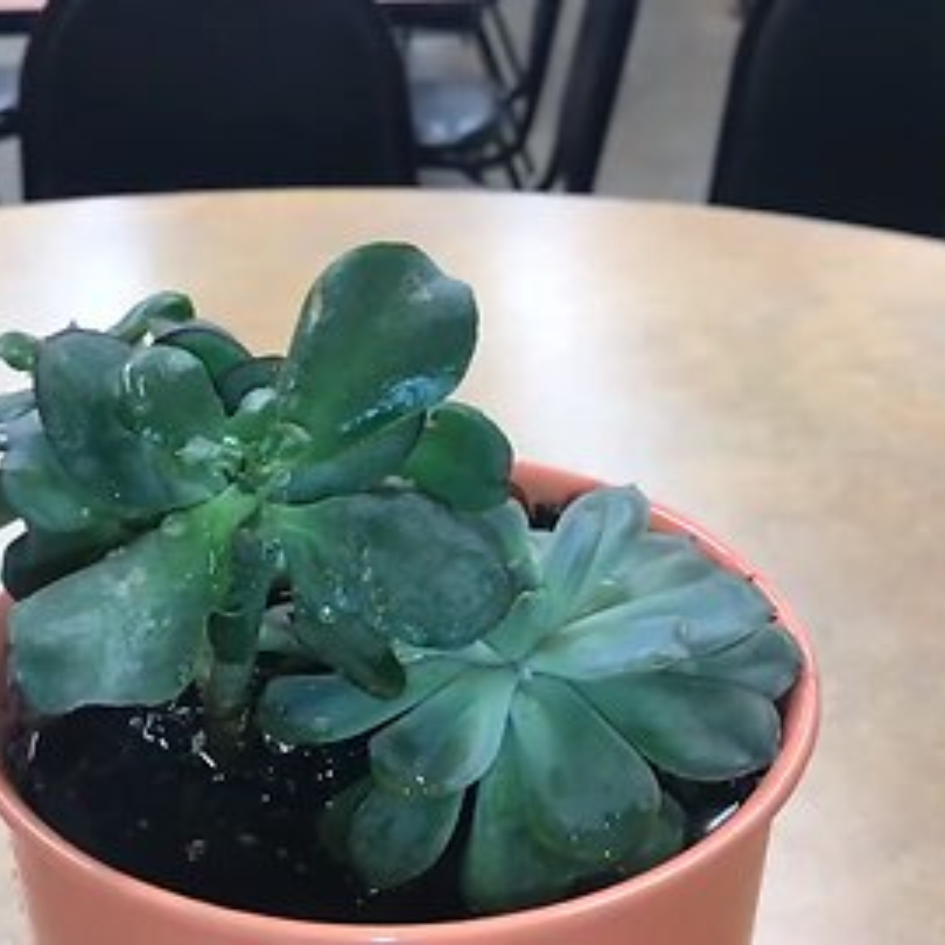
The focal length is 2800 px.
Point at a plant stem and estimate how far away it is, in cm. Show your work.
Location: (236, 645)
Edge pixels: (218, 754), (253, 533)
Apparent span = √((253 − 218)² + (754 − 533)²) = 224 px
True span ≈ 3.3 cm
Distance from the camera = focal length × true span ÷ apparent span = 2800 × 3.3 ÷ 224 = 41.2 cm
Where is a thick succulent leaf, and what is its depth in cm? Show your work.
Location: (656, 628)
Edge pixels: (533, 663), (764, 600)
Apparent span = √((764 − 533)² + (663 − 600)²) = 239 px
True span ≈ 3.7 cm
Distance from the camera = focal length × true span ÷ apparent span = 2800 × 3.7 ÷ 239 = 43.3 cm
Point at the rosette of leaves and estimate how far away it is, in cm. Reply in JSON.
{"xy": [232, 491], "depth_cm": 42.4}
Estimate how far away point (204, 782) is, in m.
0.45
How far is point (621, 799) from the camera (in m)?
0.41
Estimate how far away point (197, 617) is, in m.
0.41
